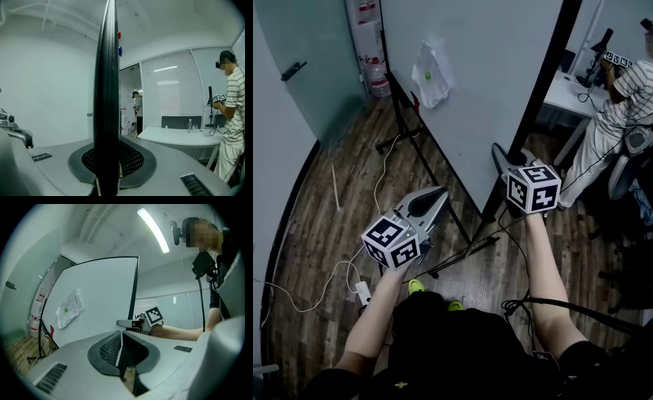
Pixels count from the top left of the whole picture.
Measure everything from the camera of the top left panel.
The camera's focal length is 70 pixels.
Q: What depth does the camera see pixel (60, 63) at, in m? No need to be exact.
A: 1.05 meters.
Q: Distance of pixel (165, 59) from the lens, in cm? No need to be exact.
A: 133 centimeters.
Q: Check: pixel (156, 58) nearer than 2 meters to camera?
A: Yes.
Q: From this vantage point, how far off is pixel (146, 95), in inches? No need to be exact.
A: 60 inches.
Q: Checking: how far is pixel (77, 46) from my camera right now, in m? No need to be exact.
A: 1.35 meters.
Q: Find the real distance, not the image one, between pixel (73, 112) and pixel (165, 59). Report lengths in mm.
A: 2324 millimeters.
